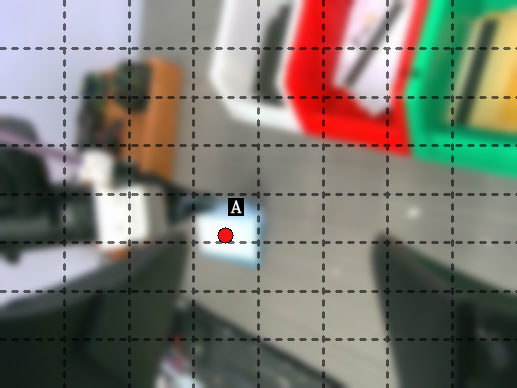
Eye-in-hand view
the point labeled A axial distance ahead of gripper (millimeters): 185
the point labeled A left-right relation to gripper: left
